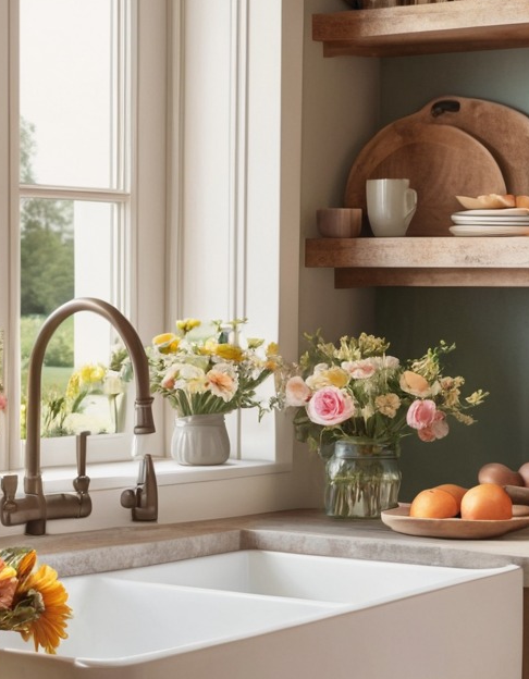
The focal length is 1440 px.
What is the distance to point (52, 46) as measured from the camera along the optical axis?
297 centimetres

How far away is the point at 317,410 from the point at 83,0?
3.31ft

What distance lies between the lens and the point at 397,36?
10.3 feet

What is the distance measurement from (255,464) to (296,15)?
3.15 ft

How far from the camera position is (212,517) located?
2.93 metres

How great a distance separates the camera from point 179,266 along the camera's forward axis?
10.4ft

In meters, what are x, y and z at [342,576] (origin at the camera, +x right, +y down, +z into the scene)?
(0.14, 0.43, 2.60)

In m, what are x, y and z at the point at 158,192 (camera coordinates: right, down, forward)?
(-0.23, -0.32, 3.17)

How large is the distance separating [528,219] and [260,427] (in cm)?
71

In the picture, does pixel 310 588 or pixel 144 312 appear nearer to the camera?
pixel 310 588

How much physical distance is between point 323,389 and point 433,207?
0.68m

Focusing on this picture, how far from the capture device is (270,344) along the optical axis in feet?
9.59

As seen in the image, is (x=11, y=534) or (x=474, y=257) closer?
(x=11, y=534)

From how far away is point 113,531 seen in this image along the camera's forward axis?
2.64 m

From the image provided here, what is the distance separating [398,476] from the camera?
2.94 metres

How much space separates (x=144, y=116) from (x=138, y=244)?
28 cm

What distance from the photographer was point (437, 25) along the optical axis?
10.1 feet

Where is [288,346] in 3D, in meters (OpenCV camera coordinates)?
(0.05, 0.02, 3.11)

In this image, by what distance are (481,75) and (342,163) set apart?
37 cm

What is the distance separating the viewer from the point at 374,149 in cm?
330
